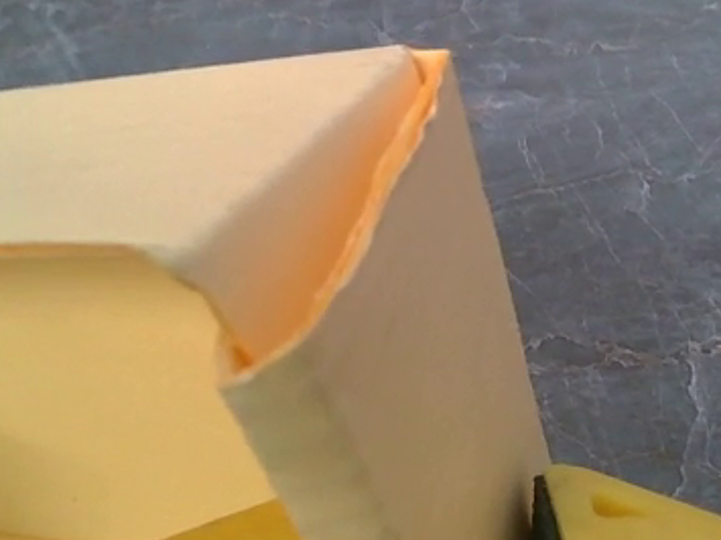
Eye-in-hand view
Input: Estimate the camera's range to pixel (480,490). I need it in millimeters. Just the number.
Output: 79
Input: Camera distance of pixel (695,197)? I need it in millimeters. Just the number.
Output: 218
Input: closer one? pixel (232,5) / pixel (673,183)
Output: pixel (673,183)
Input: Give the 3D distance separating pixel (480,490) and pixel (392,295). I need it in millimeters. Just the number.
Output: 27
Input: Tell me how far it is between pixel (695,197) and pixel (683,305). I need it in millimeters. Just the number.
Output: 39
